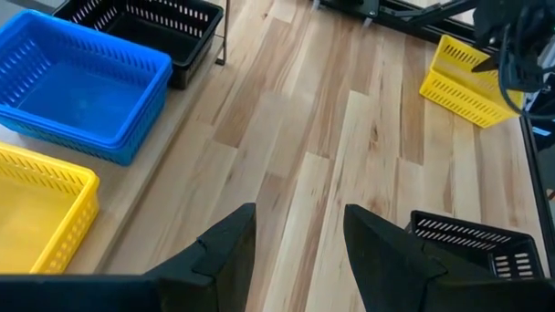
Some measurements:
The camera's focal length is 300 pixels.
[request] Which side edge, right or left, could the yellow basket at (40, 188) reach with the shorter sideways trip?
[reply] left
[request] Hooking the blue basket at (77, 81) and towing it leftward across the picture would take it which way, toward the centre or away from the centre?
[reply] away from the centre
